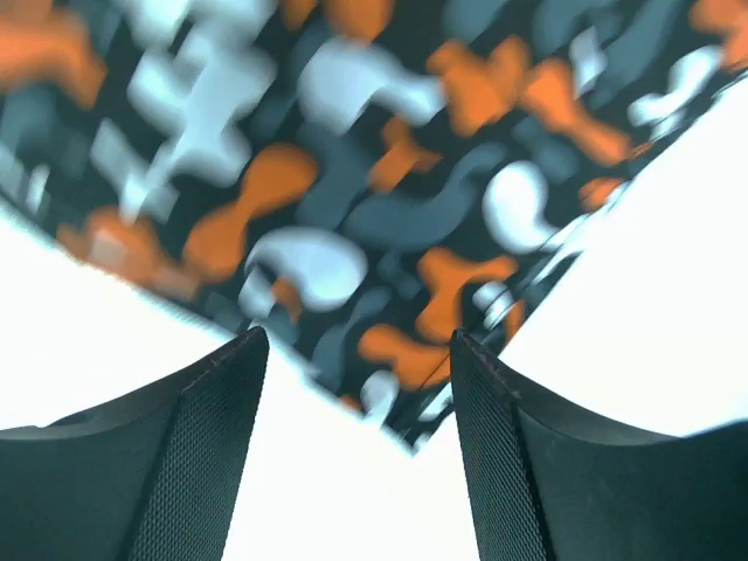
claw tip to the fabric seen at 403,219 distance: 5.9 cm.
